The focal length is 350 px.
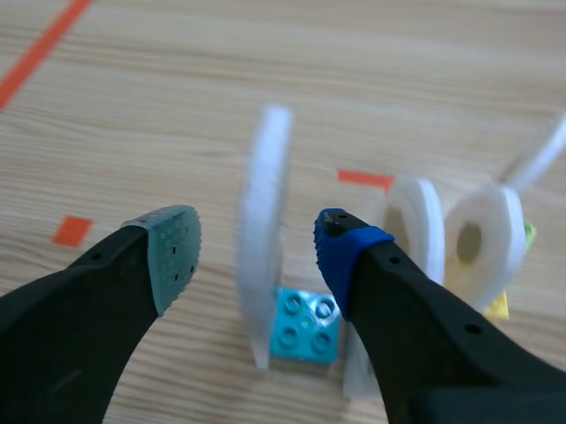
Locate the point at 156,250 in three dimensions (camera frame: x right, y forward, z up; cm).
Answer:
(-3.2, 8.4, -1.0)

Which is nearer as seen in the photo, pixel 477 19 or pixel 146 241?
pixel 146 241

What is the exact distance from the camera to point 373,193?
0.757 feet

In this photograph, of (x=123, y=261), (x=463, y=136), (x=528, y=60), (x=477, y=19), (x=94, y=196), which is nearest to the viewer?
(x=123, y=261)

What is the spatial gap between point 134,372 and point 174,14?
0.321m

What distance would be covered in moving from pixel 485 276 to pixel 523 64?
0.261 m

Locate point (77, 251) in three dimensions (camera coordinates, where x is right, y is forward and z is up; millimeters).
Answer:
(-126, 205, -24)

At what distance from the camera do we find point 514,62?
30.6 cm

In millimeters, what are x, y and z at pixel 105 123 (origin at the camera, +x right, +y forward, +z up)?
(-138, 259, 66)

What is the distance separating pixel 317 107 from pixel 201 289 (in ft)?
0.537

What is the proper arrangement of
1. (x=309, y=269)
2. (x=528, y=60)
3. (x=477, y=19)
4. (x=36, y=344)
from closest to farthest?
(x=36, y=344) < (x=309, y=269) < (x=528, y=60) < (x=477, y=19)

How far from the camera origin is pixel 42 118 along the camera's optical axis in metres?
0.261

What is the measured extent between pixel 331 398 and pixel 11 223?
0.713 feet

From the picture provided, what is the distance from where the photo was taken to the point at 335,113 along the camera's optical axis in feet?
0.881

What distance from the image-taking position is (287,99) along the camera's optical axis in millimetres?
275

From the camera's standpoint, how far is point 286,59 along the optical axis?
0.302 meters

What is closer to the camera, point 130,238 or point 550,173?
point 130,238

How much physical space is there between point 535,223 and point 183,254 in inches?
8.90

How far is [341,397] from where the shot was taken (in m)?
0.168

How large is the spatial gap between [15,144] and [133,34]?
0.145 m

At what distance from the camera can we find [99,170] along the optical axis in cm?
23.7

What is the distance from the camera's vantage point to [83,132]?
0.835 feet

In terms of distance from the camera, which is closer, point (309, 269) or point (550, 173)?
point (309, 269)
